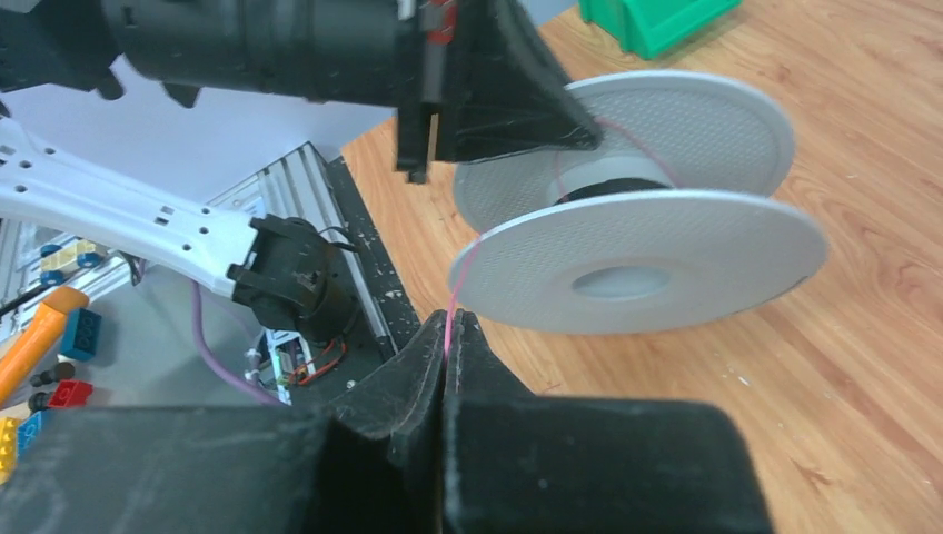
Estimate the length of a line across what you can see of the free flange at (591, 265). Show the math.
Physical size ~ 18.0 cm
Edge pixels: (450, 277), (828, 246)
Apparent size = sqrt((828 - 450)**2 + (277 - 246)**2) = 379 px
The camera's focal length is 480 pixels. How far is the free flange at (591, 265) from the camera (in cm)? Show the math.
Depth = focal length * physical size / apparent size = 480 * 18.0 / 379 = 22.8 cm
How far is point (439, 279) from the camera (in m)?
0.507
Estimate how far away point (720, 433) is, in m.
0.031
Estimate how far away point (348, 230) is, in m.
0.593
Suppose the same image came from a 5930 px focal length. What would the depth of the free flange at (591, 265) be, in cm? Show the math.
Depth = focal length * physical size / apparent size = 5930 * 18.0 / 379 = 281.6 cm
